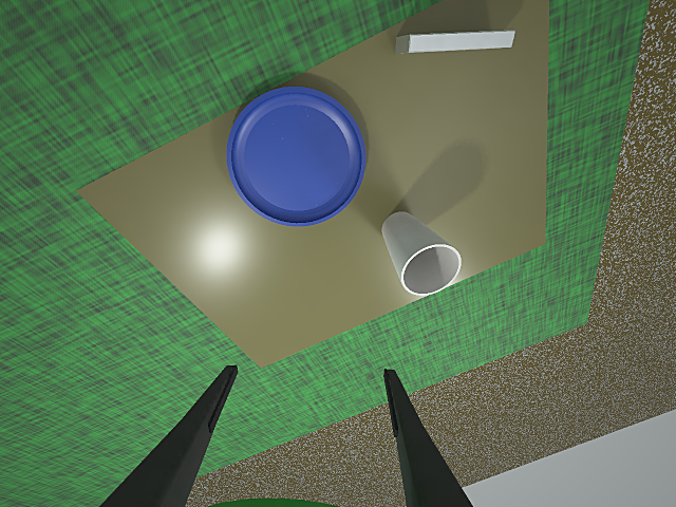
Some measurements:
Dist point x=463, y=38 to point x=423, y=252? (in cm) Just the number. 20
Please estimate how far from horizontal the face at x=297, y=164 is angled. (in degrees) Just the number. 0
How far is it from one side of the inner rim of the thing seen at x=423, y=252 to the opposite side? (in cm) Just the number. 6
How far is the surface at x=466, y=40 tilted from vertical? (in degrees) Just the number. 90
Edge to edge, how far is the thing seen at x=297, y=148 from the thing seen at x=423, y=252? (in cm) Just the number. 5
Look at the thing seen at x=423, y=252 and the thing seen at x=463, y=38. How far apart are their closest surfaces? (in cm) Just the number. 15
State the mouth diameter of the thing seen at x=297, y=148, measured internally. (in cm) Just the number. 13
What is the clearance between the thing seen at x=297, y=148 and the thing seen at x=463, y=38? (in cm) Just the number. 6
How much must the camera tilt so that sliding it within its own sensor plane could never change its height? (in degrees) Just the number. 34
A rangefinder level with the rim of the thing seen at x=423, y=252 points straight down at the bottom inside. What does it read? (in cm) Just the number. 9
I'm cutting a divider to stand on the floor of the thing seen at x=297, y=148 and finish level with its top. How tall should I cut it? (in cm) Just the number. 1
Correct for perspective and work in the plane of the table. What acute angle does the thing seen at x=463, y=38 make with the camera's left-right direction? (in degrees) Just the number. 3
